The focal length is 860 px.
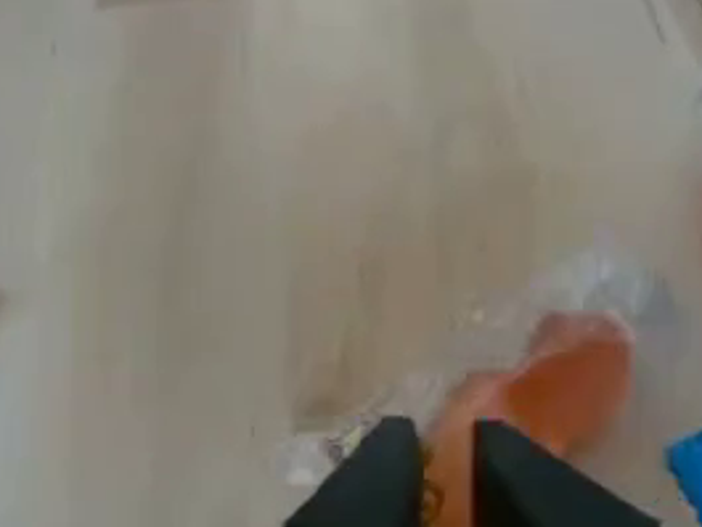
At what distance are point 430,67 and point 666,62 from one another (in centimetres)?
5.0

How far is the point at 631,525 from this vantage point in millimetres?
74

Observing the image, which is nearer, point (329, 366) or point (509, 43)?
point (329, 366)

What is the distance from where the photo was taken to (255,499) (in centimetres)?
12.6

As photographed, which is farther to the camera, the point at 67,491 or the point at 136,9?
the point at 136,9

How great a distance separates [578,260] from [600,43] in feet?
0.205

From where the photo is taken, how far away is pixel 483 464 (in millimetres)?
92

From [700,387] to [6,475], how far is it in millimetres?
109

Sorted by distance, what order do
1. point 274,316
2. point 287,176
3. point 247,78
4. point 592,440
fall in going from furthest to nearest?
point 247,78 > point 287,176 > point 274,316 > point 592,440

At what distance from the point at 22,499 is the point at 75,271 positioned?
4.5 cm

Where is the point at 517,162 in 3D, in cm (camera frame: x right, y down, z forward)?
(3.2, -1.9, 16.7)

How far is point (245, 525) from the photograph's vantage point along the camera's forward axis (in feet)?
0.406

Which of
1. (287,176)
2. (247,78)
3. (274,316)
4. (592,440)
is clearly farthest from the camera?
(247,78)

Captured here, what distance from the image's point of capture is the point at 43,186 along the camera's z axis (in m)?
0.173

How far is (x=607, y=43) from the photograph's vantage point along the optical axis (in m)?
0.189

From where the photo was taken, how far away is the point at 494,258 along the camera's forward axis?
0.500ft

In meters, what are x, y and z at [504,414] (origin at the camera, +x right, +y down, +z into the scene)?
(0.021, 0.021, 0.116)

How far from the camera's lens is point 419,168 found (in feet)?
0.551

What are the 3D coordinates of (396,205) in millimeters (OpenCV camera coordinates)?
(9, -11, 162)

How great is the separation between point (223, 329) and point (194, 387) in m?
0.012

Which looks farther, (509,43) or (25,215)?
(509,43)

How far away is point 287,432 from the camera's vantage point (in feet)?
0.437

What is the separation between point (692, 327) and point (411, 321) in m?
0.046
